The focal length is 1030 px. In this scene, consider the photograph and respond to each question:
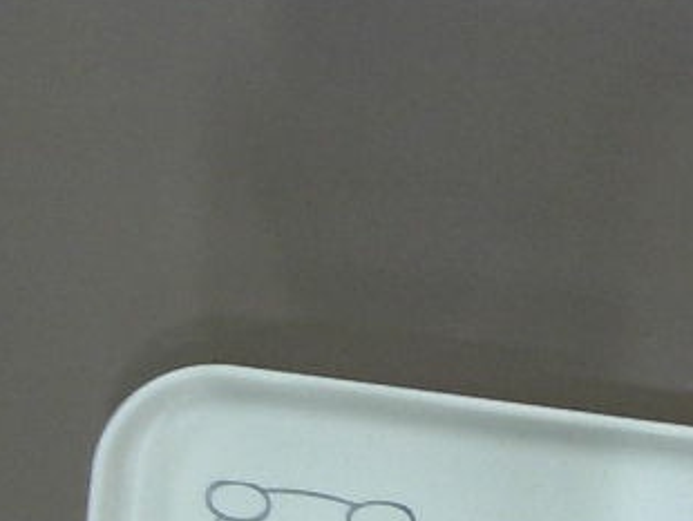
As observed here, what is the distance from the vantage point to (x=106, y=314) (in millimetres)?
306

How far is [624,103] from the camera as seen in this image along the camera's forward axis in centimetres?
27.8

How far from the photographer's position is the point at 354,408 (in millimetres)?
289

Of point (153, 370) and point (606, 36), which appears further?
point (153, 370)

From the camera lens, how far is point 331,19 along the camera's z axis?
0.950 ft

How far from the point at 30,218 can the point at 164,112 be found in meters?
0.050

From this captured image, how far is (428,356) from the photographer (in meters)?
0.292

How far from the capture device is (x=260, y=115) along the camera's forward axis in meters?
0.295

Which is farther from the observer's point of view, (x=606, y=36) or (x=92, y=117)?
(x=92, y=117)

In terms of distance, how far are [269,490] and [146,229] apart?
0.082m

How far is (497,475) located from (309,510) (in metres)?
0.055

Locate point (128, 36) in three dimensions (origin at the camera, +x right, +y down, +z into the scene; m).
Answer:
(-0.060, -0.063, 0.299)

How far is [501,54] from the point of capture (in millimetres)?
283

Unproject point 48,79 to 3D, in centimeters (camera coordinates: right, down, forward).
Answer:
(-8.4, -5.1, 30.4)

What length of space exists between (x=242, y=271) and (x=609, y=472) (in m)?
0.118

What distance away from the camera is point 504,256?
0.939 feet

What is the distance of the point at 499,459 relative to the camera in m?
0.285

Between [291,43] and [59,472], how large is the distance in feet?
0.465

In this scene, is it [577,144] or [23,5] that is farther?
[23,5]

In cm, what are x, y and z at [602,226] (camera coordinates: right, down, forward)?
(7.1, -0.9, 28.1)

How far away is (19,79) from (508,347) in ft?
0.519
